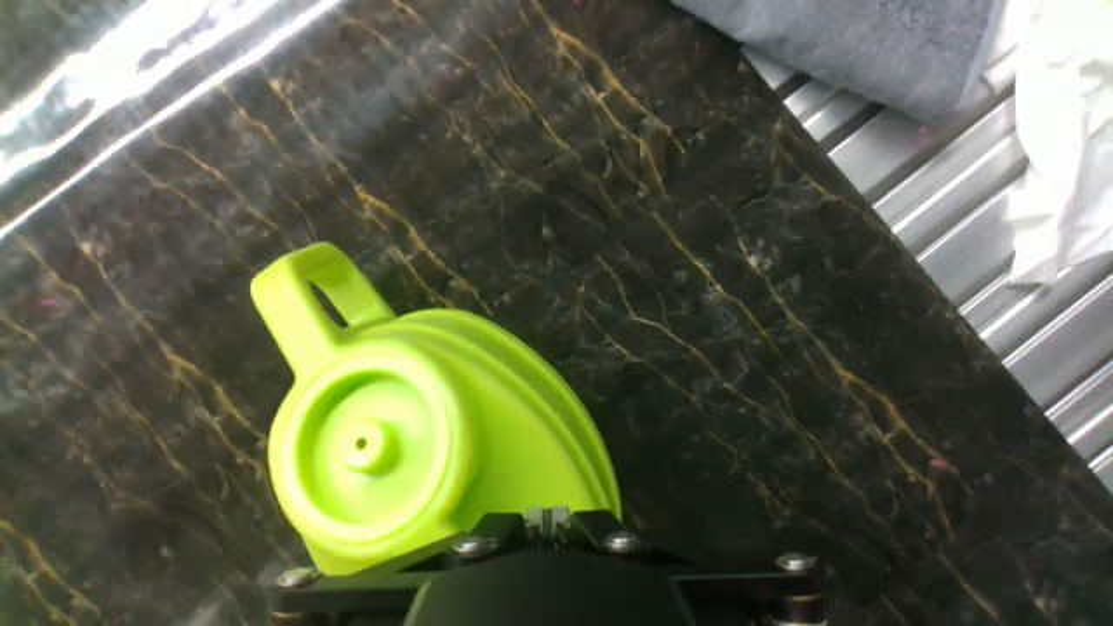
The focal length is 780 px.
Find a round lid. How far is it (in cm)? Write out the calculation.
Location: (369, 440)
Edge pixels: (276, 494), (457, 409)
Apparent size = sqrt((457 - 276)^2 + (494 - 409)^2) = 200 px
Physical size: about 7.7 cm
Distance from the camera = focal length * physical size / apparent size = 780 * 7.7 / 200 = 30.0 cm
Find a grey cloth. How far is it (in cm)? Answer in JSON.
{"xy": [894, 49], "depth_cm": 43.2}
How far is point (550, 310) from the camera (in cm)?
46.3
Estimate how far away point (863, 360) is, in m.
0.460
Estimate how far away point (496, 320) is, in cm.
46.4
